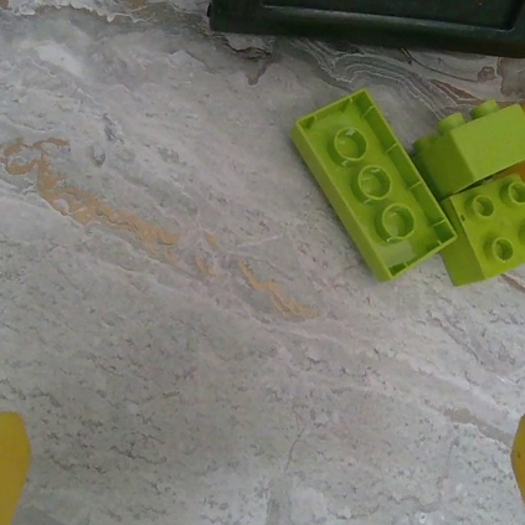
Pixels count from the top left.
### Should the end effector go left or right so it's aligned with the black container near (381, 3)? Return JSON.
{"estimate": "right"}

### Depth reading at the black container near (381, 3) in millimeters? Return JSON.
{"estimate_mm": 160}

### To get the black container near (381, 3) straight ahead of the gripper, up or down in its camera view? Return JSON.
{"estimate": "up"}

